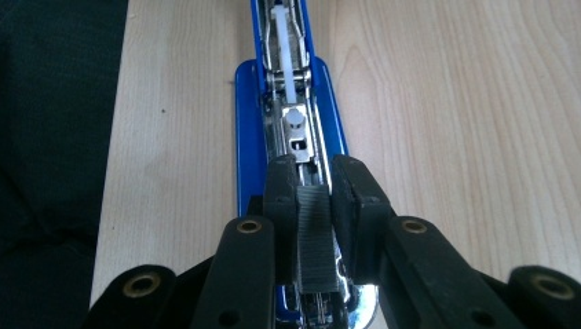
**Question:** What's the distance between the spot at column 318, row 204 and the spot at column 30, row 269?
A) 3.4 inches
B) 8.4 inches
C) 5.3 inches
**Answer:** B)

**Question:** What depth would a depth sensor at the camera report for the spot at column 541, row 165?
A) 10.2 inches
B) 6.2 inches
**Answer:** B)

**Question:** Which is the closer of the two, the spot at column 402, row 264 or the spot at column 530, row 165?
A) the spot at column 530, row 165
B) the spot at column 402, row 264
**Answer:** B)

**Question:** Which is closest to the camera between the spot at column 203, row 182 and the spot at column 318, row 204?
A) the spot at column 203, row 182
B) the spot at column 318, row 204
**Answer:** B)

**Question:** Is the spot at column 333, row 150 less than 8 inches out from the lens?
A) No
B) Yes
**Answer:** B)

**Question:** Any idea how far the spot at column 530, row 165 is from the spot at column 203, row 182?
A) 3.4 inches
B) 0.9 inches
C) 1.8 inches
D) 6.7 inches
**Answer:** D)

